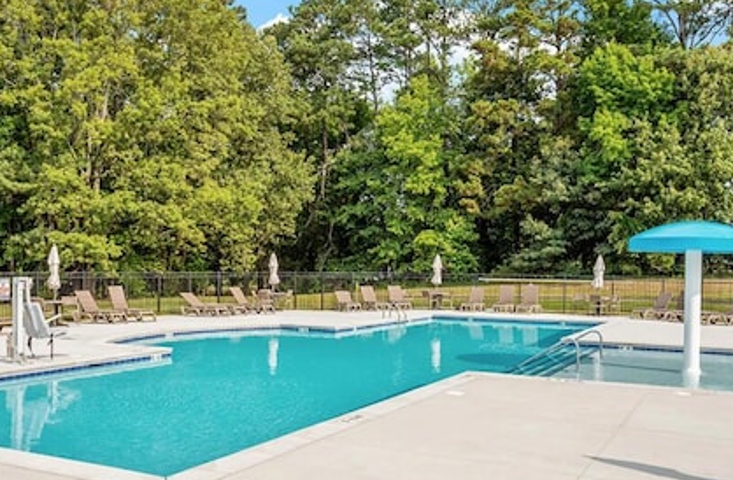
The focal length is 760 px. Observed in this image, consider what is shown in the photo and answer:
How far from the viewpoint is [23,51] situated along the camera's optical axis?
24493 mm

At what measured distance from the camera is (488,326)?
65.2 feet

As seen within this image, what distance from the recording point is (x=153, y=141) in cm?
2582

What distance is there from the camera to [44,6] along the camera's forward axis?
2480 cm

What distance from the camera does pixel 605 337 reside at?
15394mm

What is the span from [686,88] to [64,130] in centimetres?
2365

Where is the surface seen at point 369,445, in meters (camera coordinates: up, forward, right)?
(-1.61, 5.93, 0.02)

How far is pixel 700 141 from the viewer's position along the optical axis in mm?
29135

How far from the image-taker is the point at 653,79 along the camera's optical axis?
31417mm

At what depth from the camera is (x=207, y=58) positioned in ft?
92.2

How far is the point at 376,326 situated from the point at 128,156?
36.6ft

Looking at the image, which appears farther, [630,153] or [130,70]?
[630,153]

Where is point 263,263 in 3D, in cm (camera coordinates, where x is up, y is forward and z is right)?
(-120, 3811, -518)

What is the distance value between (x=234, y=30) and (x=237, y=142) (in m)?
4.55

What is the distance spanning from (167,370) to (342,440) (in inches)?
260

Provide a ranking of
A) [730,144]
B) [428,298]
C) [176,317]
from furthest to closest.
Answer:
[730,144] > [428,298] > [176,317]

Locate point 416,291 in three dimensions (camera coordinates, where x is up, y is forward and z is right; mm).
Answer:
(-1769, 26094, 1692)

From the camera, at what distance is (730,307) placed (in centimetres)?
2078

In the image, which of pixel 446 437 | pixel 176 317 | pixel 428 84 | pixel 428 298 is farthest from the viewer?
pixel 428 84

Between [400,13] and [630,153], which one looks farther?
[400,13]

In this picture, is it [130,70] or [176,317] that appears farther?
[130,70]

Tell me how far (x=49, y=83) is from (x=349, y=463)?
22.8 m

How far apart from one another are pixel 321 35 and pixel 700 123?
61.0ft
